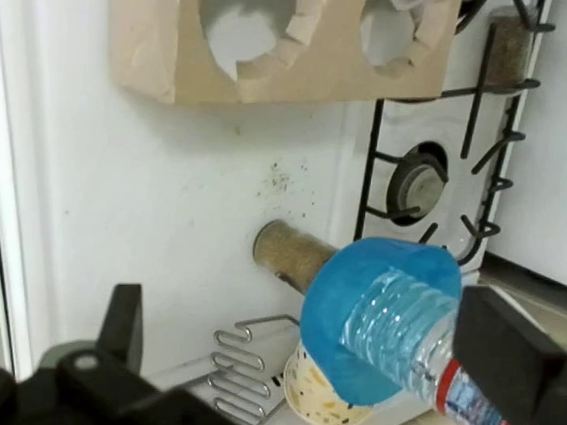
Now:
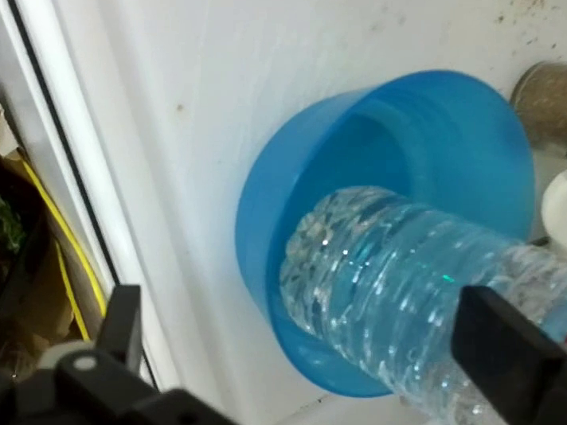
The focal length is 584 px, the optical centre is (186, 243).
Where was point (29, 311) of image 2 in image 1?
out of view
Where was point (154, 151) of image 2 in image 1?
[47, 232]
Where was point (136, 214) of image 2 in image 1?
[29, 263]
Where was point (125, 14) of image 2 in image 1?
[48, 163]
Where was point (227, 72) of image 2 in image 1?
[97, 198]
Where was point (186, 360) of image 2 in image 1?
[38, 349]
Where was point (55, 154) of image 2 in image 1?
out of view
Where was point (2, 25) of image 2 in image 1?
out of view
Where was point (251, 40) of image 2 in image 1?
[113, 185]
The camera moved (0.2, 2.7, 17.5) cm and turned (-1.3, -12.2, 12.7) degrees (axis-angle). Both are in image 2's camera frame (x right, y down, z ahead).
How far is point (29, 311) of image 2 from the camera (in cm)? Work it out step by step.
Same point in image 1: out of view, so can't triangulate
Depth ≈ 42.5 cm
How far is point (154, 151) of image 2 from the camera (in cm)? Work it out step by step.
Same point in image 1: (47, 232)
Lens distortion: small
Corrected for the turn = (47, 232) rotated by (1.3, 12.2, -12.7) degrees = (172, 236)
Parallax in y = 236 - 151 = 85 px
Pixels from centre = 236 - 243 = -7 px
Depth = (focal length * move down - pixels from centre * move ahead) / parallax = (584 * 2.7 - (-7) * 17.5) / 85 = (1576.8 - (-122.5)) / 85 = 1699.3 / 85 = 20.0 cm
